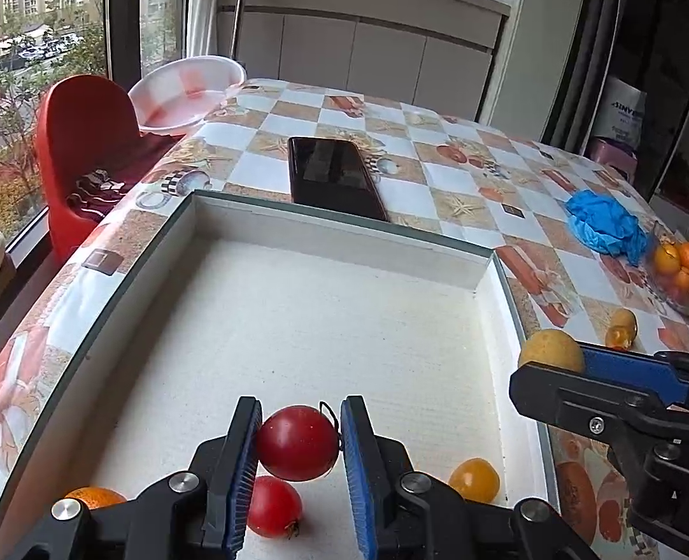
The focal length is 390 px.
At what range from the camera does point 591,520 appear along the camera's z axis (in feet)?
0.51

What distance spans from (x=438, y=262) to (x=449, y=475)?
0.477 ft

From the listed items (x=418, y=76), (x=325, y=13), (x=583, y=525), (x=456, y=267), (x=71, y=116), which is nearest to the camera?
(x=583, y=525)

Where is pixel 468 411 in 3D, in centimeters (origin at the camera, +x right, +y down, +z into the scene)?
(6.8, 6.9, 19.5)

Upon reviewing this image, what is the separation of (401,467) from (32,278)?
37.99 inches

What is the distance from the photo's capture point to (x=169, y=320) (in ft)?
0.66

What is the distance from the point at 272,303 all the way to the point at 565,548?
0.20 m

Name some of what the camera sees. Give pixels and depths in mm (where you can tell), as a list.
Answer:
- yellow tomato [474,480]: 144 mm
- white tray [336,238]: 262 mm
- orange fruit [94,496]
- red cherry tomato [298,442]: 101 mm

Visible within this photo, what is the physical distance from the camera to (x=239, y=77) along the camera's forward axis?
3.459 feet

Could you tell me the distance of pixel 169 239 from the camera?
221 mm

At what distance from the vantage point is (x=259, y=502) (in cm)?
12.0

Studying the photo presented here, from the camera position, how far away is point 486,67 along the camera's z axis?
4.675 ft

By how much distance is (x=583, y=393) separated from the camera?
0.322ft

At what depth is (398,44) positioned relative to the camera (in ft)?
4.57

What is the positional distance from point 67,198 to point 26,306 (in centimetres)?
27.1

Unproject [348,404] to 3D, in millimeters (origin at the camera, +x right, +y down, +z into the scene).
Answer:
(2, 37, 112)

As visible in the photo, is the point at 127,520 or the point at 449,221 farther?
the point at 449,221

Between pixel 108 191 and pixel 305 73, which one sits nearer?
pixel 108 191
